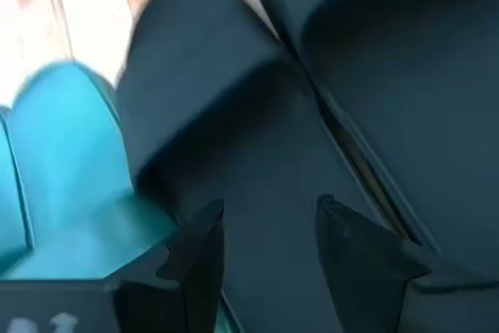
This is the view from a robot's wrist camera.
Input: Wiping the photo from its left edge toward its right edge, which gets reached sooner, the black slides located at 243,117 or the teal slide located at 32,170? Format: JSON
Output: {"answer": "the teal slide"}
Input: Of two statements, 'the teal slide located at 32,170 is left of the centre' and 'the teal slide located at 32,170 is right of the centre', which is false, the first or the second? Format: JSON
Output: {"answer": "the second"}
